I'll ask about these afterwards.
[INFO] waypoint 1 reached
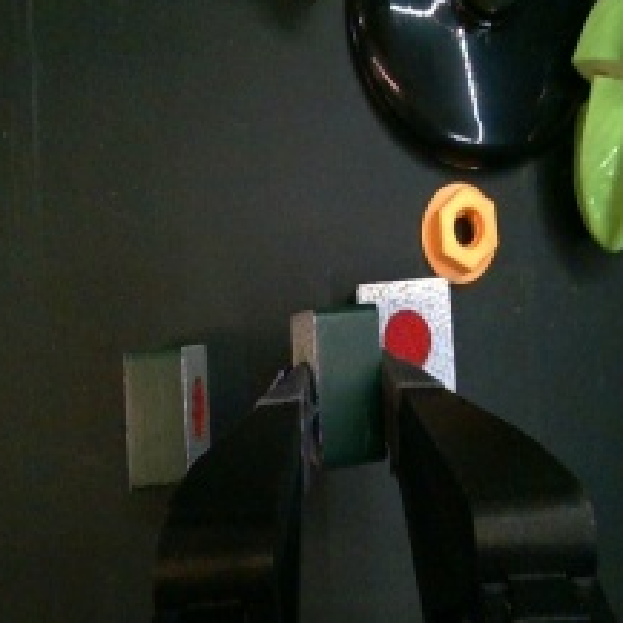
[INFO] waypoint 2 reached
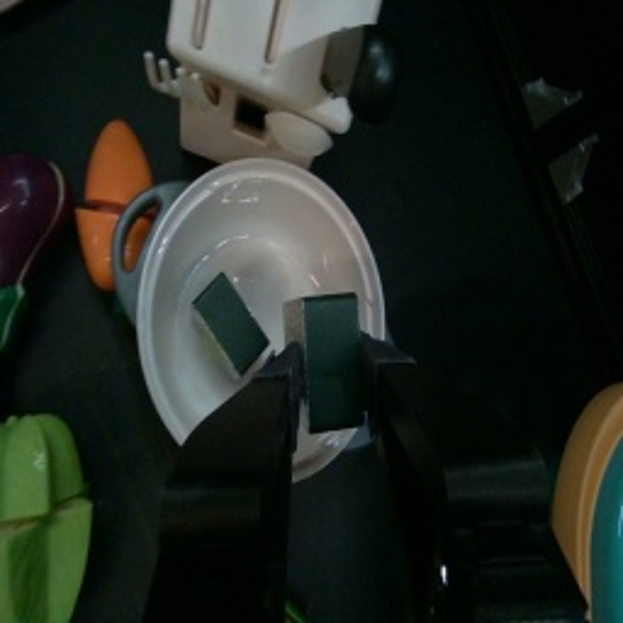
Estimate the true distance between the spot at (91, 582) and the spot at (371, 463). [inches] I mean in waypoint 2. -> 7.1 inches
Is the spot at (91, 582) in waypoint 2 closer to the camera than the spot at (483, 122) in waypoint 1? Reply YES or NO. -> NO
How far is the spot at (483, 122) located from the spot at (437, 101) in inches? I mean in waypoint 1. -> 0.8 inches
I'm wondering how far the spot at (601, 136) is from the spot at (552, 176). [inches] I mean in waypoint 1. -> 1.1 inches
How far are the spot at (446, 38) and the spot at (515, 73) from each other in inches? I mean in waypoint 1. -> 1.2 inches
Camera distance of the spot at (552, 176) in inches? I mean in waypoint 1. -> 7.8 inches
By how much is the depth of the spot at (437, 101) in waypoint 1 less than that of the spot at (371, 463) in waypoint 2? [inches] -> 3.2 inches
